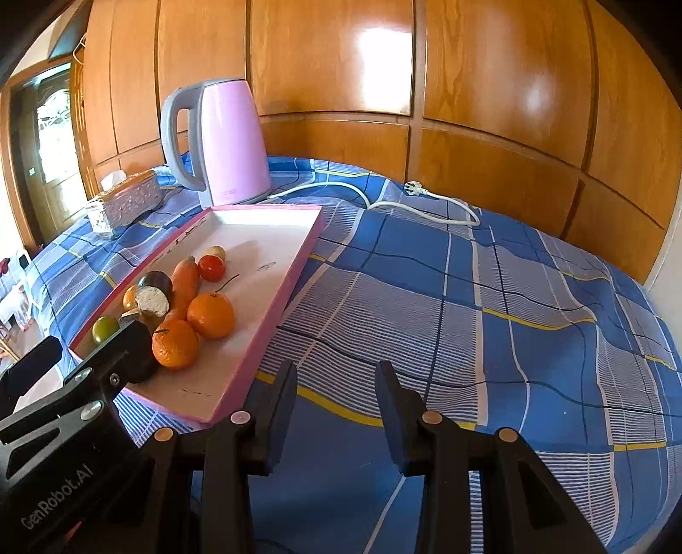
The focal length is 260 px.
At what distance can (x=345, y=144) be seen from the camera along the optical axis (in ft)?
1.613

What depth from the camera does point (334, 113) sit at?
0.454 m

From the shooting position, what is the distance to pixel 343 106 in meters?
0.437

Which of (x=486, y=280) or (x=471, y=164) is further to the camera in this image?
(x=471, y=164)

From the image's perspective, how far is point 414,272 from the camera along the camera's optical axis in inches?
11.37

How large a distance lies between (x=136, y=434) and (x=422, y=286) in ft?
0.990

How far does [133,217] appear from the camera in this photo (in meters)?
0.427

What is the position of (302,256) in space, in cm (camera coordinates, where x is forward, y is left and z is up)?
(26.7, 3.4, 4.2)

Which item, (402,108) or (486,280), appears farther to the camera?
(402,108)

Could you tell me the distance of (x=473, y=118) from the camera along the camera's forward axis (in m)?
0.363

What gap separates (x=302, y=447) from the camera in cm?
14.1

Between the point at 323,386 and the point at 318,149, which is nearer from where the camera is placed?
the point at 323,386

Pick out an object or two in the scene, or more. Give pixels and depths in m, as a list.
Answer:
- bare checked cloth (490, 307): 0.250 m

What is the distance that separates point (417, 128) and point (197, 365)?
53.5 cm

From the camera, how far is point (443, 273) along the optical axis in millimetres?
292

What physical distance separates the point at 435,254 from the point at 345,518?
0.983ft

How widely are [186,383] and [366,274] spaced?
20.5 centimetres

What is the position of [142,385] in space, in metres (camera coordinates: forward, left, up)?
(0.159, 0.154, -0.071)
